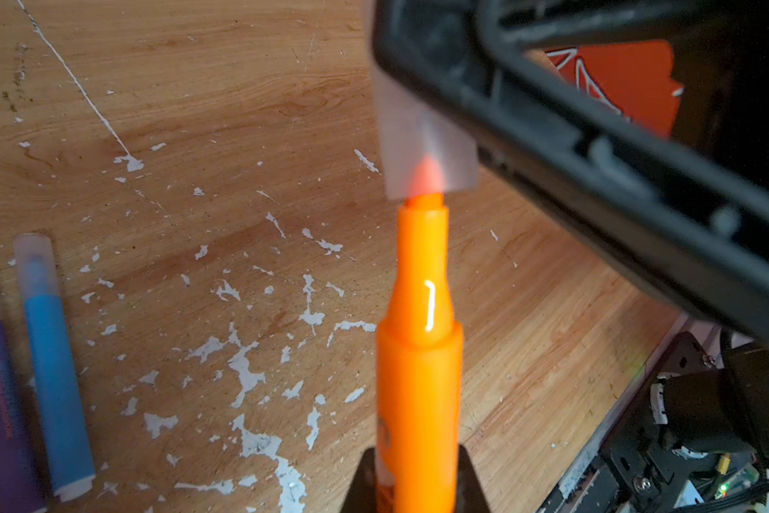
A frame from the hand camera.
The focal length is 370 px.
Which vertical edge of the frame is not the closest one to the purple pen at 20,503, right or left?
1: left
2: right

2: right

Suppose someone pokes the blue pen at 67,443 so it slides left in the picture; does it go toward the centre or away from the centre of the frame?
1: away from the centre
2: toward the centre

1: away from the centre

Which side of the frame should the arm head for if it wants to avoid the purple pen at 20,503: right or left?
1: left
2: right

2: right

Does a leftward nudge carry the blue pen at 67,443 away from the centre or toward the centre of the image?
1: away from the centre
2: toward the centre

1: away from the centre

